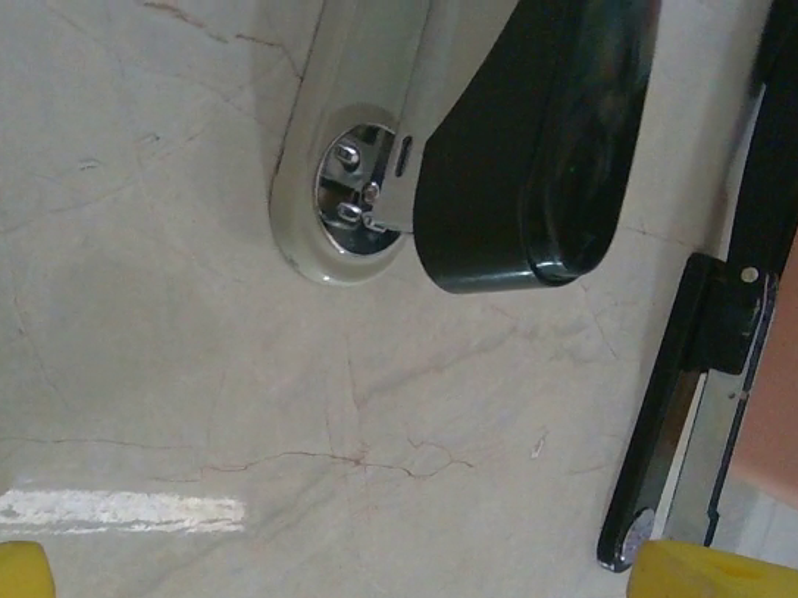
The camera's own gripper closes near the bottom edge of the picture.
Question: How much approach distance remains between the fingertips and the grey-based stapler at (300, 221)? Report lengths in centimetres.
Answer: approximately 5.4 centimetres

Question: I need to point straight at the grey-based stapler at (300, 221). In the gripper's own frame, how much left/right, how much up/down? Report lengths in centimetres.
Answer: left: 0.8 centimetres, up: 4.4 centimetres

